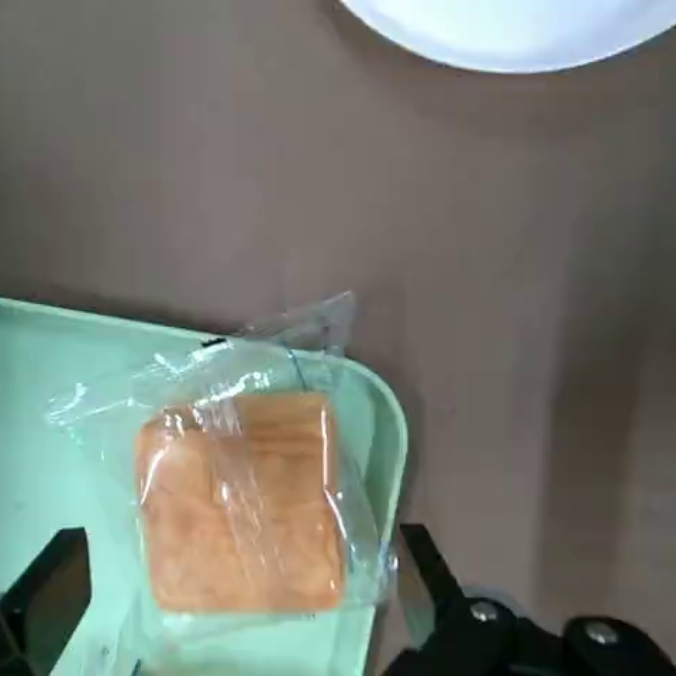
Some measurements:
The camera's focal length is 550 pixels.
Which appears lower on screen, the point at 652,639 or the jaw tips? The point at 652,639
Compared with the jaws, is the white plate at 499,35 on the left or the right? Right
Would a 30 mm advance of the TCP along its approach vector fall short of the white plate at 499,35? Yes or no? Yes
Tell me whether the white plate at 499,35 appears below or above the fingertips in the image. Above
